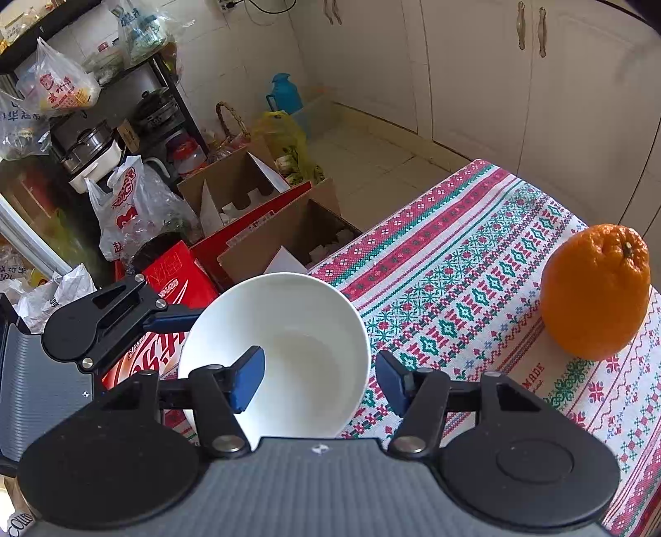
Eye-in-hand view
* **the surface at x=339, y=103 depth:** 137.8 cm
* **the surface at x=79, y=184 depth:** 84.7 cm
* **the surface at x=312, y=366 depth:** 16.5 cm
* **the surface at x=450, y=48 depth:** 67.2 cm
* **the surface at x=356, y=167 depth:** 122.6 cm
